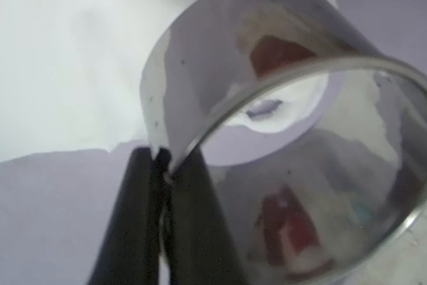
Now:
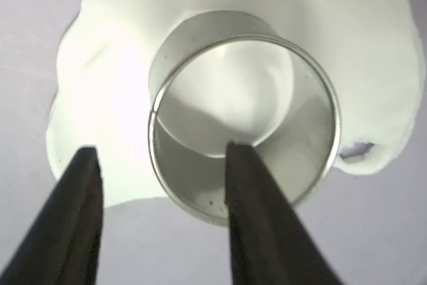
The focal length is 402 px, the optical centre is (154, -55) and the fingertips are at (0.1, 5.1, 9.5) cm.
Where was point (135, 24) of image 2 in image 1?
out of view
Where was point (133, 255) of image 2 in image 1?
[36, 208]
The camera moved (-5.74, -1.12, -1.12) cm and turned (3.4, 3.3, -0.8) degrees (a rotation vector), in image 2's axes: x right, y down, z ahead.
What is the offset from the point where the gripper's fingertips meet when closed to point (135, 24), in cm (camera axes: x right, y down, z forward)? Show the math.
In image 1: out of view, so can't triangulate
Depth by eye ≈ 18.0 cm
Right of the camera ≈ -0.9 cm
Down from the camera ≈ 3.3 cm
From the fingertips = (right, down, depth) − fingertips = (-0.9, 3.3, 18.0) − (0.1, 5.1, 9.5) = (-1.0, -1.8, 8.5) cm
If I closed now, would that point be between the fingertips? no
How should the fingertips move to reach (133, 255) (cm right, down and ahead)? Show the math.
In image 1: (36, 208)
Lens distortion: small
Without the rotation = (36, 208) rotated by (-3.4, -3.3, 0.8) degrees = (1, 247)
Disparity in x = 1 − 133 = -132 px
Pixels from centre = 1 − 154 = -153 px
Depth = (focal length × move right − pixels from centre × move ahead) ÷ disparity = (402 × (-5.74) − (-153) × (-1.12)) ÷ (-132) = (-2307.48 − 171.36) ÷ (-132) = -2478.84 ÷ (-132) = 18.8 cm
Right of the camera ≈ -1.0 cm
Down from the camera ≈ 13.6 cm
From the fingertips = (right, down, depth) − fingertips = (-1.0, 13.6, 18.8) − (0.1, 5.1, 9.5) = (-1.1, 8.5, 9.3) cm
If I closed now, would that point be between the fingertips? no
